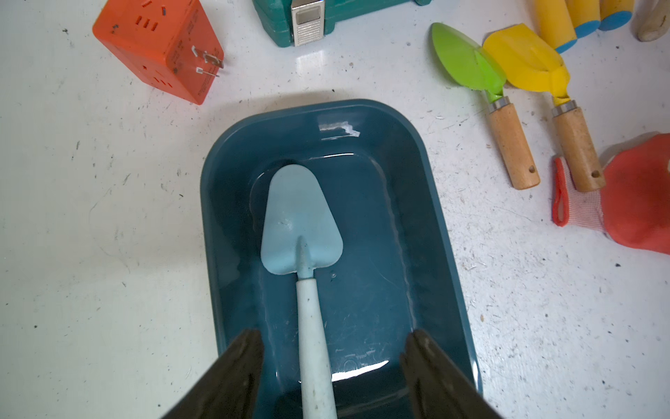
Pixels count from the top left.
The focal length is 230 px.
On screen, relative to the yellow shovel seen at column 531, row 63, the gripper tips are lower.
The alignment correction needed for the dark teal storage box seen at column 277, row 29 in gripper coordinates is 5 centimetres left and 13 centimetres up.
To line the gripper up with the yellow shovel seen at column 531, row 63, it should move 21 centimetres right and 11 centimetres up.
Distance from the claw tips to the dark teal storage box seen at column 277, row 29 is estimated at 25 centimetres.
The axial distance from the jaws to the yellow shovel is 22 centimetres.
